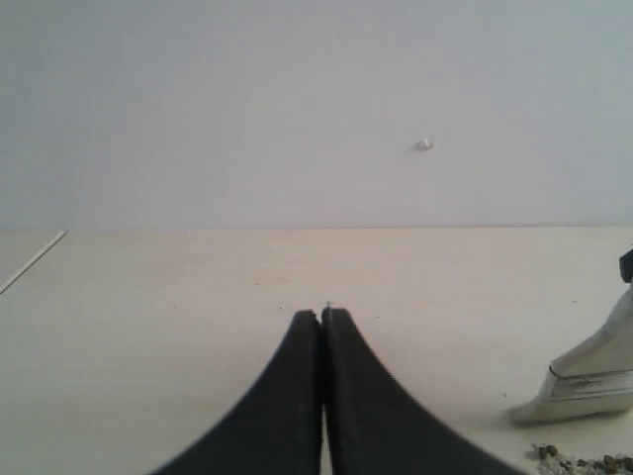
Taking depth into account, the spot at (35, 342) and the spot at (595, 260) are 63.8 cm apart.
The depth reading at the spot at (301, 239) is 68.2 cm.
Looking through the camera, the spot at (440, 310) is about 51.7 cm away.
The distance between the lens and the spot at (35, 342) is 47.9 cm.
